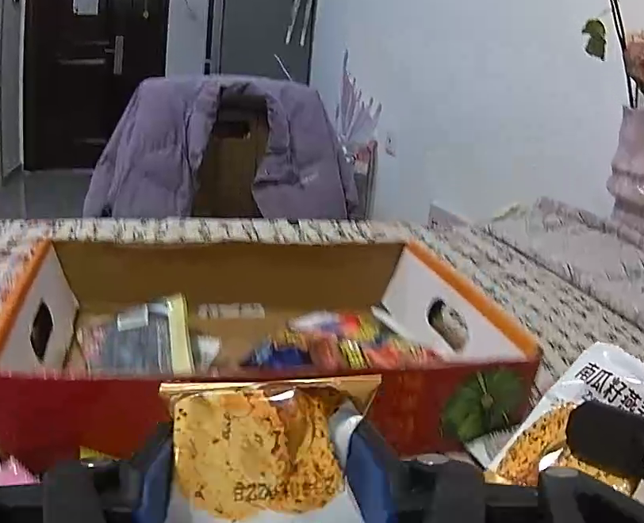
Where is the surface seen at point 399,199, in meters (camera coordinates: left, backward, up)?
(-0.272, -2.064, 0.218)

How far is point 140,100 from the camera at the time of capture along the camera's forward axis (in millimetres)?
1275

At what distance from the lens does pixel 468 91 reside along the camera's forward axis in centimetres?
160.8

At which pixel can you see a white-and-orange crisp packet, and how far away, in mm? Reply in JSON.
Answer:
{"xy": [264, 476], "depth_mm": 124}

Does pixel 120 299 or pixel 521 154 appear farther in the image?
pixel 521 154

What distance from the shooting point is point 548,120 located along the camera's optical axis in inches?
49.90

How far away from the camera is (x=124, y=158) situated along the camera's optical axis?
1258 millimetres

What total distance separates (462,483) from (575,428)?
0.350 feet

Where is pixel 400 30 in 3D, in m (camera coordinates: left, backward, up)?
(-0.294, -2.009, 0.828)

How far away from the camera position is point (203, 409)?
0.436ft

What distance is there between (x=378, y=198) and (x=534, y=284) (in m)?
1.57

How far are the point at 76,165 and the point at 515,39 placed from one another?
13.063 feet

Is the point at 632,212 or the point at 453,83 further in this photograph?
the point at 453,83

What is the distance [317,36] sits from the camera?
3.00 meters

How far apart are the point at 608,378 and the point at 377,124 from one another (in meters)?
2.13

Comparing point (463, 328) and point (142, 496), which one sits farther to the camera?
point (463, 328)

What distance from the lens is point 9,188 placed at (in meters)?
3.77

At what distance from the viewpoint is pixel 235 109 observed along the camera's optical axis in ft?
4.28

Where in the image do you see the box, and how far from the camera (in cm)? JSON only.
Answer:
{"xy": [82, 405], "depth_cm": 27.4}
